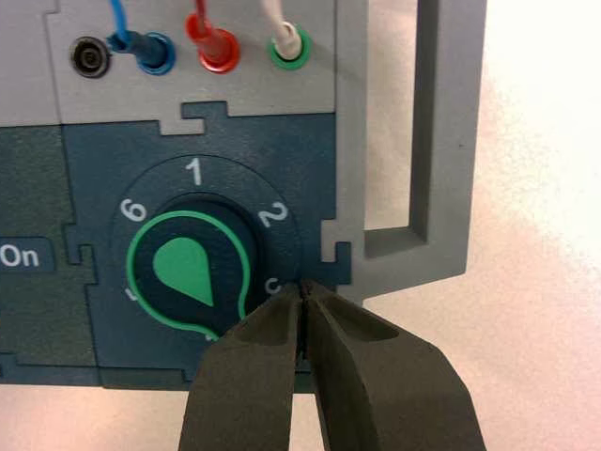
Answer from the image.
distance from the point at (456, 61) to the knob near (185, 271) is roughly 0.111 meters
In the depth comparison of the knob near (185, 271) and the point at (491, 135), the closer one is the knob near (185, 271).
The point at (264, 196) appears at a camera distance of 0.143 meters.
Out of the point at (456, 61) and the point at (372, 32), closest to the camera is the point at (456, 61).
